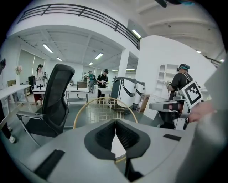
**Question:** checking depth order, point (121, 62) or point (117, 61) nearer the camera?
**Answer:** Going with point (121, 62).

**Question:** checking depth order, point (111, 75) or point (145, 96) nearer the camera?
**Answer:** Going with point (145, 96).

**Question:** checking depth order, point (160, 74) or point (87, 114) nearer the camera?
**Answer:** Going with point (87, 114).

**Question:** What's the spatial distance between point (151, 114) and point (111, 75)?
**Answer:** Roughly 4.85 metres in a straight line.

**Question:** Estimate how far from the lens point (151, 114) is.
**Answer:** Its depth is about 1.45 metres.

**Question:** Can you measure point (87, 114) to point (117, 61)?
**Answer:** Approximately 4.16 metres.

